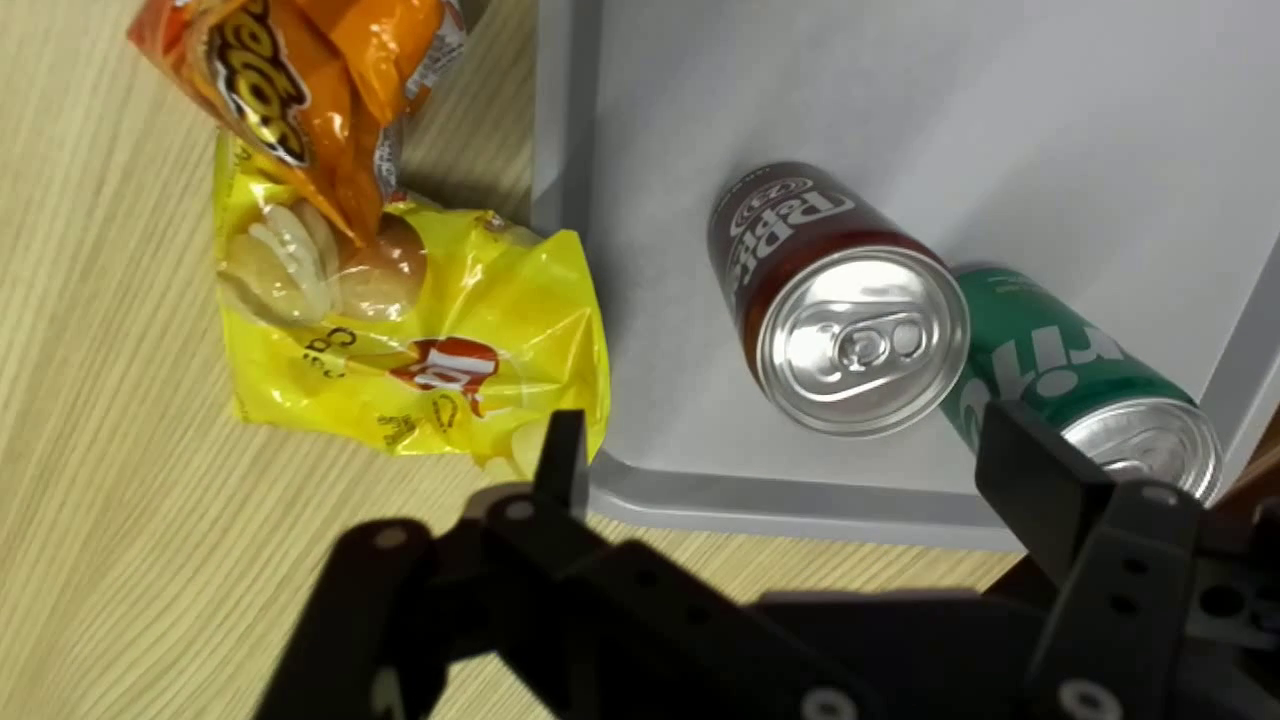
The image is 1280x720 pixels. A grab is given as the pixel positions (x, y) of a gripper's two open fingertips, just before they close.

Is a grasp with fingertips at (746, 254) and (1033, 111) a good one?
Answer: No

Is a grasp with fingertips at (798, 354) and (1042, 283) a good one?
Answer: No

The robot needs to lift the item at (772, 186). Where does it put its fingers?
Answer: [[720, 373], [955, 225]]

